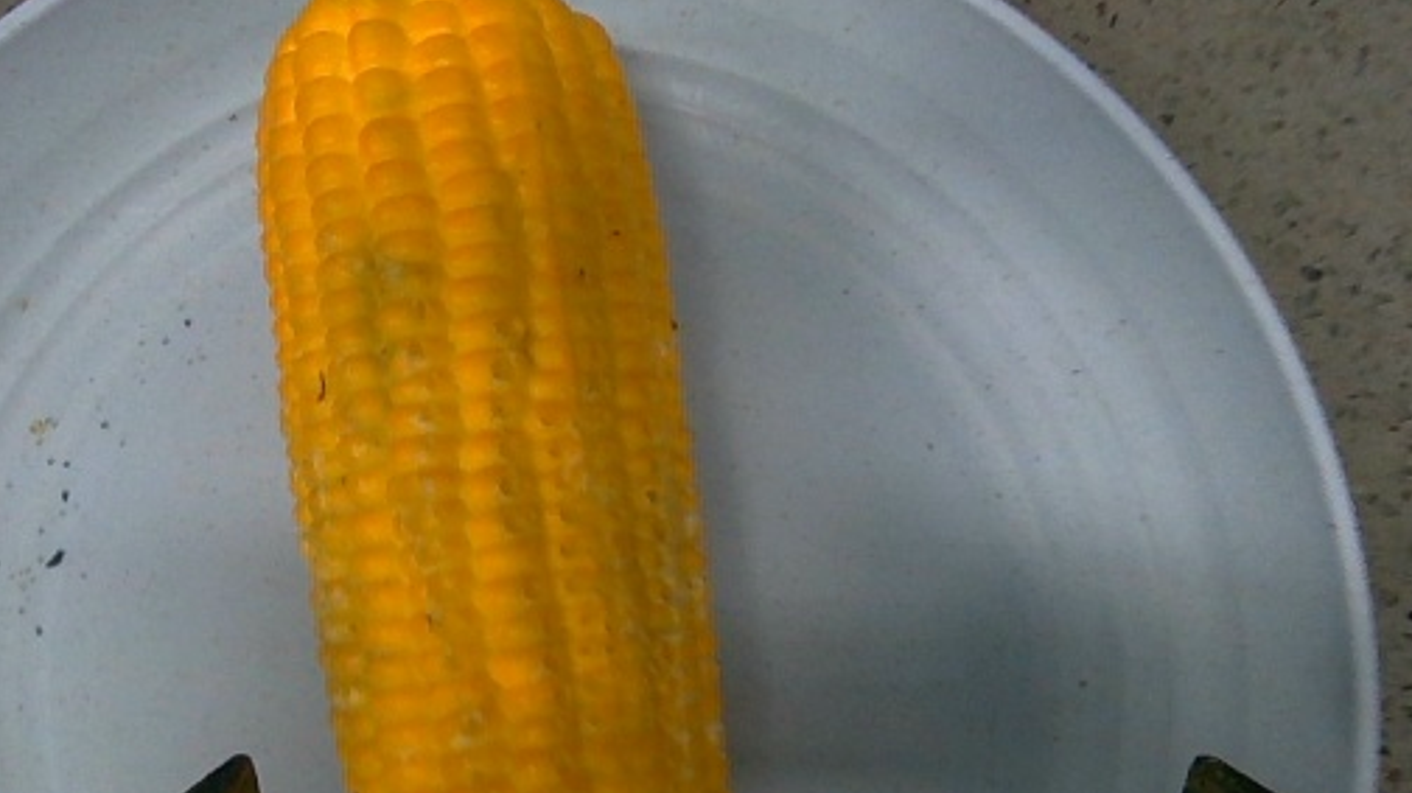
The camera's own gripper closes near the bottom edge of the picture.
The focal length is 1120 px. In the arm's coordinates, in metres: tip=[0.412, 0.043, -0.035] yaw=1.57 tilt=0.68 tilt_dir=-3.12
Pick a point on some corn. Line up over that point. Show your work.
Corn: at (497, 578)
Going straight down, the gripper lands at: (680, 770)
Offset right in the image ≈ -0.020 m
Offset up in the image ≈ 0.021 m
Image right, in the arm's axes = (cos(yaw), sin(yaw)) = (cos(1.57), sin(1.57)) = (0.001, 1.000)
Image up, in the arm's axes = (-sin(yaw), cos(yaw)) = (-1.000, 0.001)
Move = offset right * image right + offset up * image up = -0.020 * (0.001, 1.000) + 0.021 * (-1.000, 0.001) = (-0.021, -0.020) m
Goal = tip + move = (0.412, 0.043) + (-0.021, -0.020) = (0.391, 0.023) m
Distance to move = sqrt((-0.021)^2 + (-0.020)^2) = 0.029 m
Lined up already (within 0.02 m)? 0.029 >= 0.02, so no
